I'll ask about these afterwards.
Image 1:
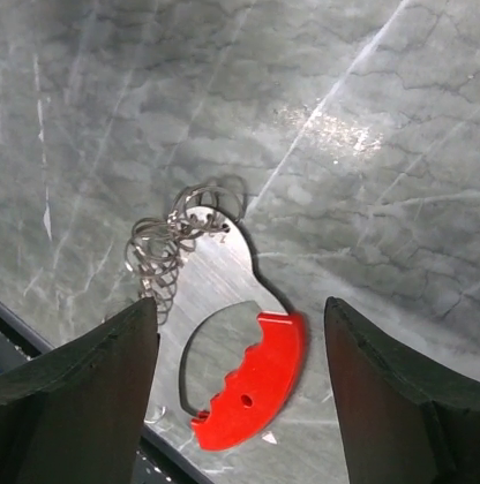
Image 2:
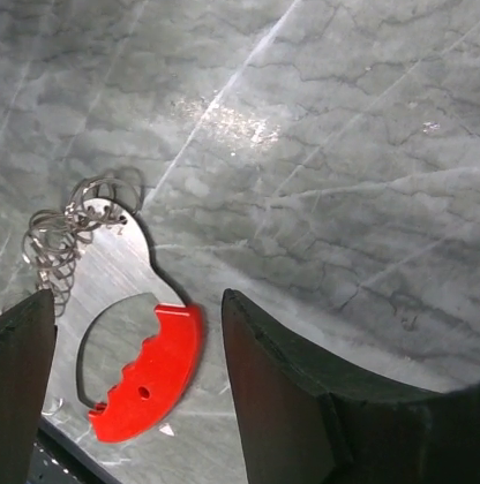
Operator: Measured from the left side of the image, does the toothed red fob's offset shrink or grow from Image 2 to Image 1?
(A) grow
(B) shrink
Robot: (A)
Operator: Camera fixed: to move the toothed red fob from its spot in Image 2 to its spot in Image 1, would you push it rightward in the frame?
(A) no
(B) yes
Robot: (B)
